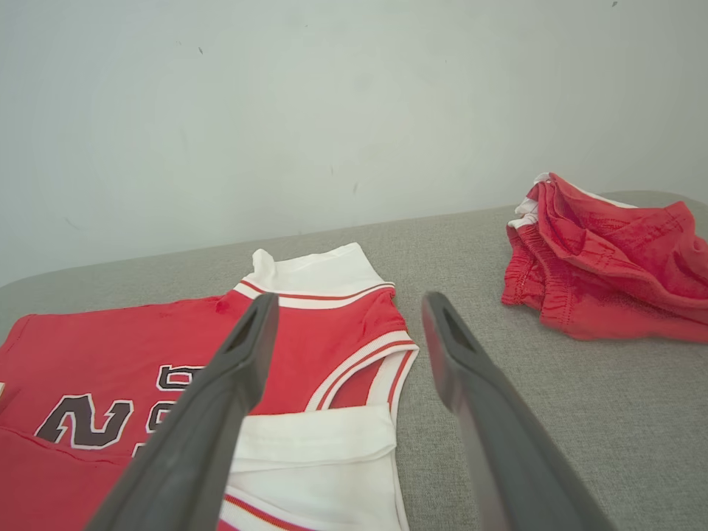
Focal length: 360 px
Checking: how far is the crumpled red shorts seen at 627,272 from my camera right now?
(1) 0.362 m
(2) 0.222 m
(2)
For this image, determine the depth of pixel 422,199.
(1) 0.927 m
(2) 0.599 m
(2)
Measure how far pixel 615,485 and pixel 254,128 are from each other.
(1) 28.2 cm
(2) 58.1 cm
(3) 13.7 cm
(2)
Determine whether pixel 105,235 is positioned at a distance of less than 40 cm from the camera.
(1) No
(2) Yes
(1)
